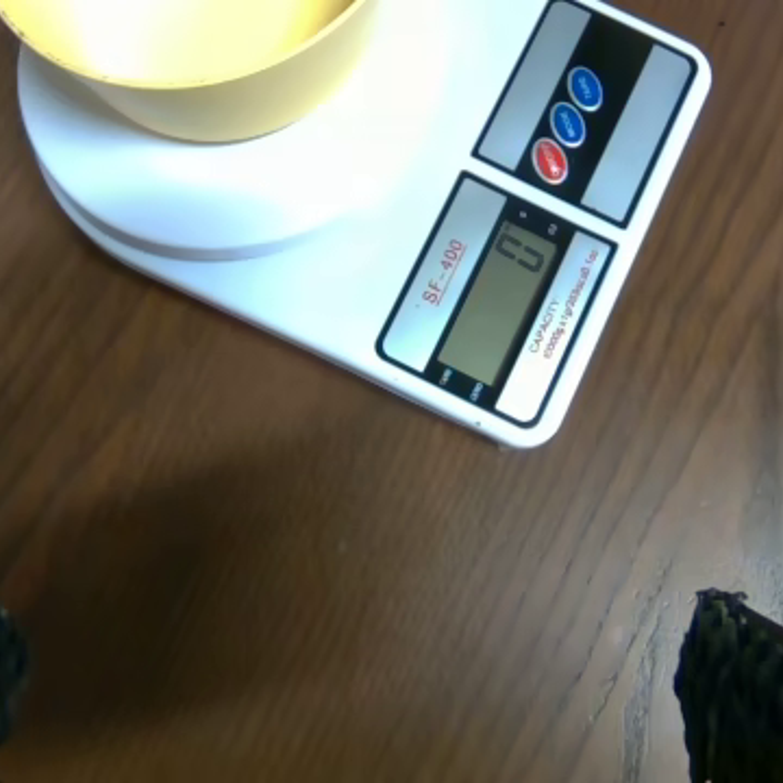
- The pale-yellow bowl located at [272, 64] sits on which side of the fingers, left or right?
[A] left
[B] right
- A
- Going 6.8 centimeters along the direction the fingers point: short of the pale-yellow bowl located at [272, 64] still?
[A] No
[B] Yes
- B
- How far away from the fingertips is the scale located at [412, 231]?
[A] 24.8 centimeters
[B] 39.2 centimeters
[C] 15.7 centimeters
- C
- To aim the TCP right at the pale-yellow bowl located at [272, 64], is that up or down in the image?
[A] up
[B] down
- A
